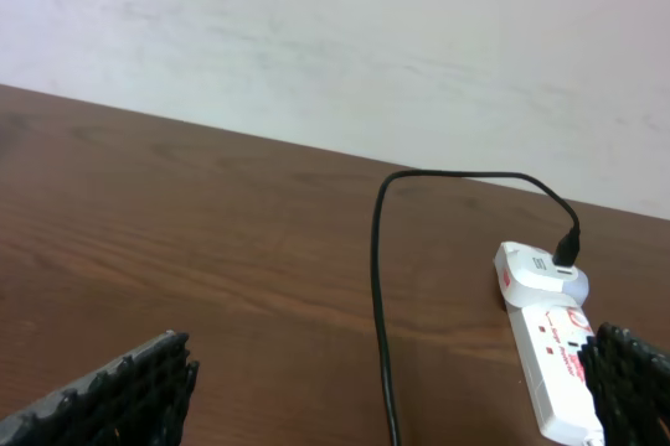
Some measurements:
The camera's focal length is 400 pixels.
- jaw tips to the socket seen at x=550, y=359 forward along the approach axis (centimeters): 15.7
- side shift to align with the socket seen at x=550, y=359 (centimeters): right by 12.7
